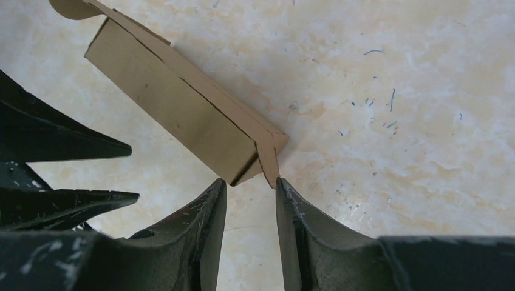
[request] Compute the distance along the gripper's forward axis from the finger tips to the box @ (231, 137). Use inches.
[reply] Approx. 2.1 in.
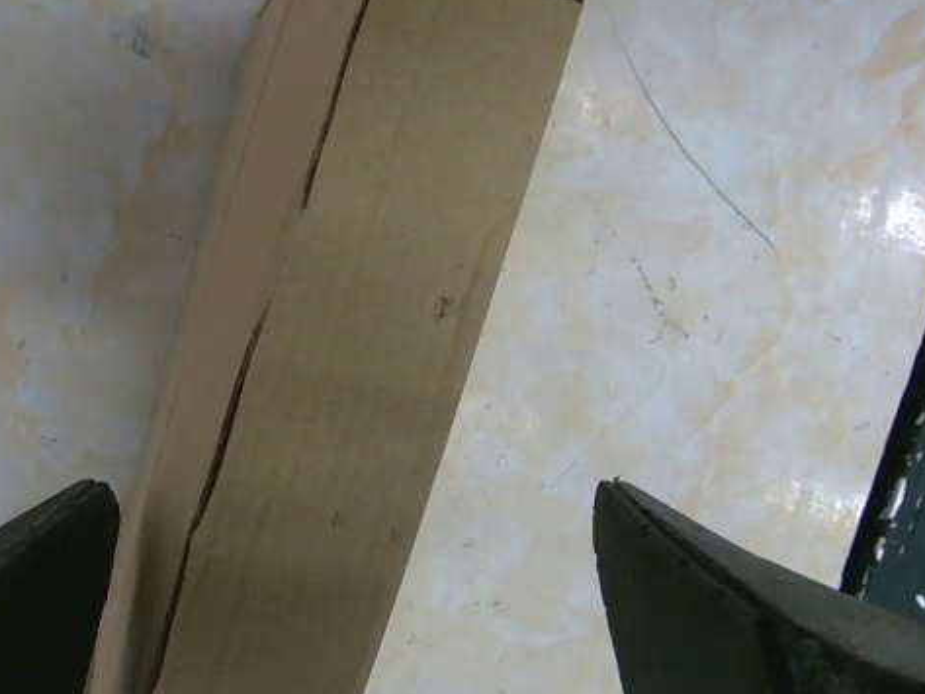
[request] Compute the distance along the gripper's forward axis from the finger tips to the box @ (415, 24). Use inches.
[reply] Approx. 2.5 in.
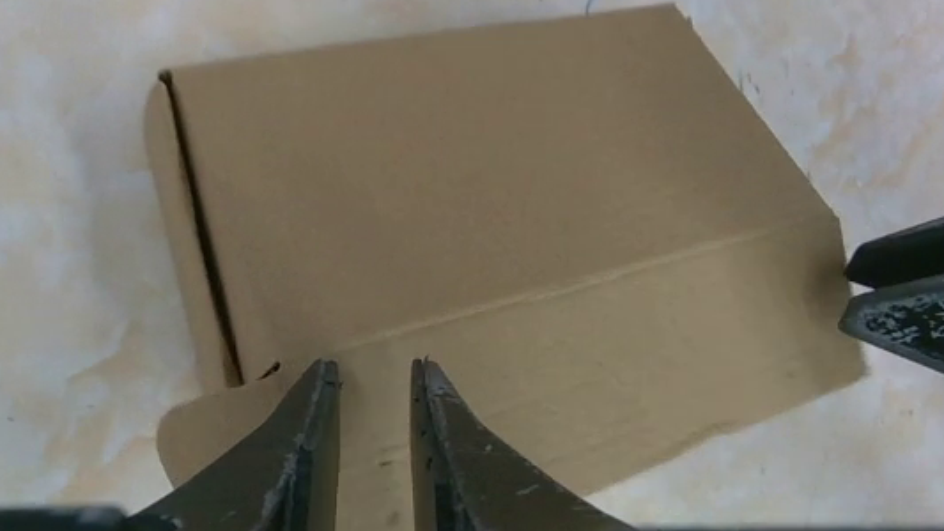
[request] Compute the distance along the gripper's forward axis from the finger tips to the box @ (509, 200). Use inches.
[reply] Approx. 2.5 in.
